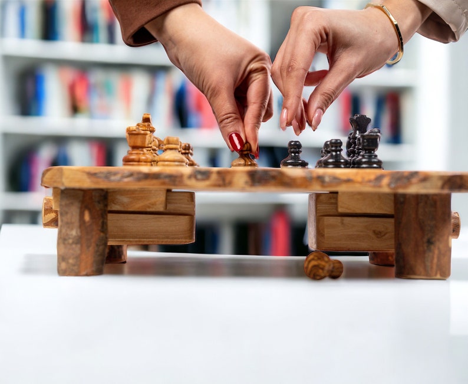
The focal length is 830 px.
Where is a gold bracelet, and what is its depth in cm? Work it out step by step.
Position in the image: (396, 29)
Opposite edges: (381, 4), (401, 59)
Span in pixels = √((401 − 381)² + (59 − 4)²) = 59 px
True span ≈ 6.5 cm
Depth = focal length × true span / span in pixels = 830 × 6.5 / 59 = 91.4 cm
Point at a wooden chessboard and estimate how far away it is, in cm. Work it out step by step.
Position in the image: (333, 213)
Opposite edges: (45, 207), (457, 219)
Span in pixels = √((457 − 45)² + (219 − 207)²) = 412 px
True span ≈ 38.3 cm
Depth = focal length × true span / span in pixels = 830 × 38.3 / 412 = 77.2 cm
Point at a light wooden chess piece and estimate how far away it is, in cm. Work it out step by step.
Position in the image: (142, 143)
Opposite edges: (139, 164), (145, 113)
Span in pixels = √((145 − 139)² + (164 − 113)²) = 51 px
True span ≈ 5.2 cm
Depth = focal length × true span / span in pixels = 830 × 5.2 / 51 = 84.6 cm
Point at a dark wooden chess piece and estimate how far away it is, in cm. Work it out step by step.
Position in the image: (355, 134)
Opposite edges: (350, 166), (361, 114)
Span in pixels = √((361 − 350)² + (166 − 114)²) = 53 px
True span ≈ 5.6 cm
Depth = focal length × true span / span in pixels = 830 × 5.6 / 53 = 87.7 cm
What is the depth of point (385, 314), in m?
0.668
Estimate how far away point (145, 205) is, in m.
0.789
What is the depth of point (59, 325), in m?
0.647
